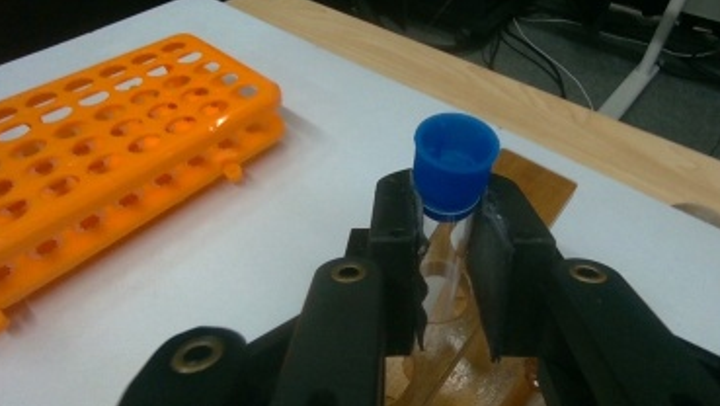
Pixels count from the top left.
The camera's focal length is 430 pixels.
To fit around the blue cap seen at x=457, y=141, the fingers should spread 12 mm.
At full length, the blue cap seen at x=457, y=141 measures close to 19 mm.
Between the orange rack seen at x=116, y=139 and the blue cap seen at x=457, y=141, the one that lies farther from the camera is the orange rack.
